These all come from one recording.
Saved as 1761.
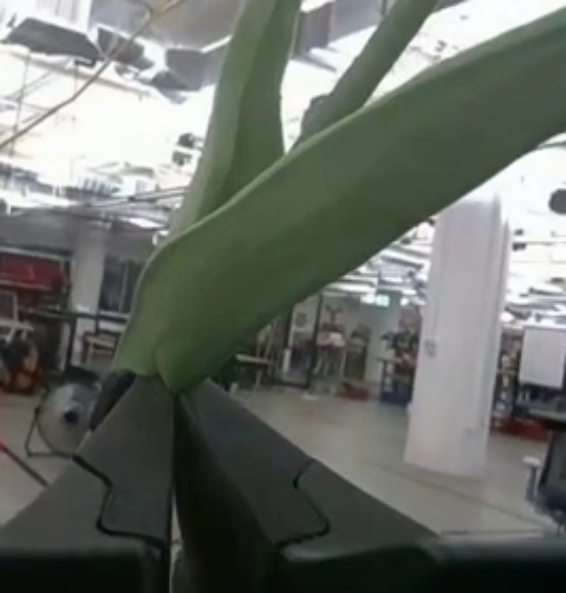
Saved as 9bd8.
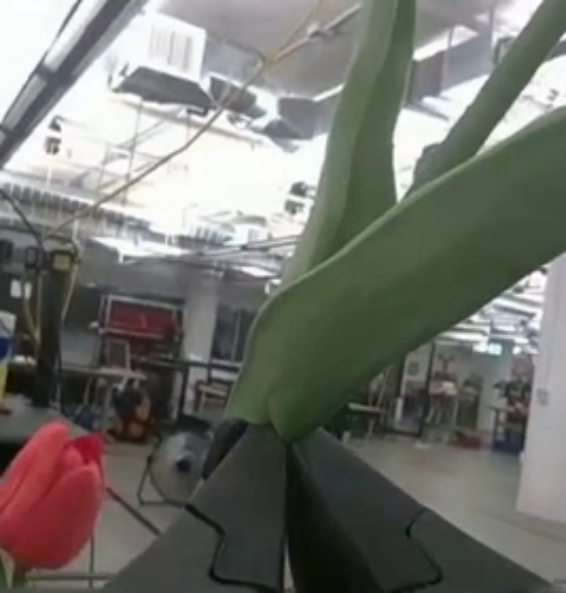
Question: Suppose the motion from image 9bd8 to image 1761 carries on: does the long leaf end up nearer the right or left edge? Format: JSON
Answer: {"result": "left"}

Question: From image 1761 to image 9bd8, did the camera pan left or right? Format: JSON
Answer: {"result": "left"}

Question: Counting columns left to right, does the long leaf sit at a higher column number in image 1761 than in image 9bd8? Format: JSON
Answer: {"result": "no"}

